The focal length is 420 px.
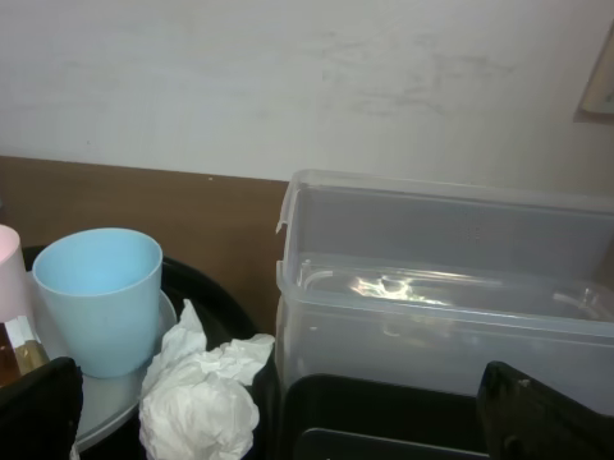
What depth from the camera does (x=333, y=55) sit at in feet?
1.771

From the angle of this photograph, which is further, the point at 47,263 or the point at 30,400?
the point at 47,263

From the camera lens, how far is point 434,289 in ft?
1.372

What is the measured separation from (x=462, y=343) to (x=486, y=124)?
0.430m

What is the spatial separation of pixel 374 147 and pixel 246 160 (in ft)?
0.612

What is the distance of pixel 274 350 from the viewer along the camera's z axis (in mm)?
280

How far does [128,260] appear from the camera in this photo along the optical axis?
28.6cm

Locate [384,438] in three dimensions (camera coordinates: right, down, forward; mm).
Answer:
(49, 133, 266)

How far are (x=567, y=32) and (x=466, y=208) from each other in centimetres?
30.8

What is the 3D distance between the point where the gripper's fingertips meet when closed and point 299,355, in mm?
167

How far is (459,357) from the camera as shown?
24.5 cm

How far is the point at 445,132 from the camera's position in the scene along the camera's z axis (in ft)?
1.929

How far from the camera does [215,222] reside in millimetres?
496

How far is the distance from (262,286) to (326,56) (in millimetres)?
322

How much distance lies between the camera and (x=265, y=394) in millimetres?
263

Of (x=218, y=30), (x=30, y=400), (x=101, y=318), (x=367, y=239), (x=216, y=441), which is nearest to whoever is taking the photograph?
(x=30, y=400)

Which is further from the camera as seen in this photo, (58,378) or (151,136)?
(151,136)

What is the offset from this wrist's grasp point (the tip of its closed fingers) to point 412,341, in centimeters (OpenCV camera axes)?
(6.7, 2.9, 14.6)

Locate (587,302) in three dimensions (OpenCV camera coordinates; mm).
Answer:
(273, 70, 421)

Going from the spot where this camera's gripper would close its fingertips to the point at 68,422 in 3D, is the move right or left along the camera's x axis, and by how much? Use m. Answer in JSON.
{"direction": "left", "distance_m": 0.045}

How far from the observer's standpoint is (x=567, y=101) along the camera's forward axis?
1.853 feet

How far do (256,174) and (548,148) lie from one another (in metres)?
0.413

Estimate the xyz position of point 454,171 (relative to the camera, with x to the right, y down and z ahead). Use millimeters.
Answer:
(213, -84, 617)

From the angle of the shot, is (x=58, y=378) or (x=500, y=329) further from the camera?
(x=500, y=329)

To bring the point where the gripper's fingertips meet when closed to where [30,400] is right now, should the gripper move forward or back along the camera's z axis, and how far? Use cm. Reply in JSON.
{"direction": "back", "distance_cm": 2.2}

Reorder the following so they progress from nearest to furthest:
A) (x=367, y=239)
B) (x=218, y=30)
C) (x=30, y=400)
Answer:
(x=30, y=400) < (x=367, y=239) < (x=218, y=30)

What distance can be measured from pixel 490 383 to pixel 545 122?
0.589m
